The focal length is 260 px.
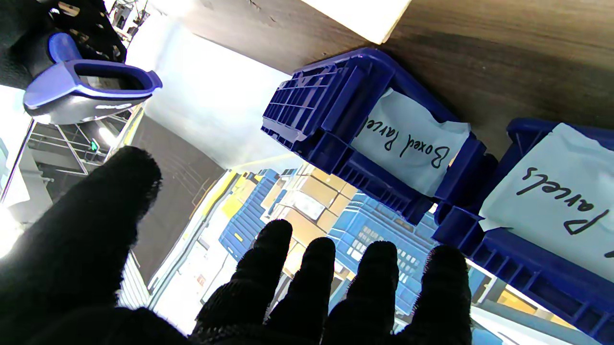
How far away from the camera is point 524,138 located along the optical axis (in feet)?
0.749

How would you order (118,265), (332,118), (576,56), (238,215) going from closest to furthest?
(118,265)
(576,56)
(332,118)
(238,215)

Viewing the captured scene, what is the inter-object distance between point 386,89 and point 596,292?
22.3 cm

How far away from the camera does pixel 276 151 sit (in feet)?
2.286

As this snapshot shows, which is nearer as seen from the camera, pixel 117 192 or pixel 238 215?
pixel 117 192

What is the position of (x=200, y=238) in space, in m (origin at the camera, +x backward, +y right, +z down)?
(-0.713, -0.257, 0.167)

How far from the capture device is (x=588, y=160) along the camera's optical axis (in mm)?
189

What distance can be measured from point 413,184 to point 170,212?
0.726 meters

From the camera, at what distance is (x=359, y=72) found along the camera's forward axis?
0.268m

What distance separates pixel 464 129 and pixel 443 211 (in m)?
0.113

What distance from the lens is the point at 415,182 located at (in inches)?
12.96

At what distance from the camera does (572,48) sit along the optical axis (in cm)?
15.5

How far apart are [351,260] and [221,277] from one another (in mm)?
327

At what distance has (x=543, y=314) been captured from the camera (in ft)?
1.222

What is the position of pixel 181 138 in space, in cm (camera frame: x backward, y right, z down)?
(-88.7, -38.4, -13.0)

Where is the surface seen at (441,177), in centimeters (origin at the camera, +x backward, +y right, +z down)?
(-32.4, 18.2, 0.0)

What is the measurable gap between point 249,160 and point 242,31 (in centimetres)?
31.9

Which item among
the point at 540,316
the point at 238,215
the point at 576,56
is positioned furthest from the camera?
the point at 238,215

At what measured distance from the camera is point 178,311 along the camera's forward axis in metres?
0.663

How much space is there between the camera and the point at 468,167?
0.255 m

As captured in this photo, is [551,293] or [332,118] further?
[332,118]

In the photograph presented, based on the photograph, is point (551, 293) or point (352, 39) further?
point (352, 39)

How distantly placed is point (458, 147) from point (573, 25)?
0.613 feet
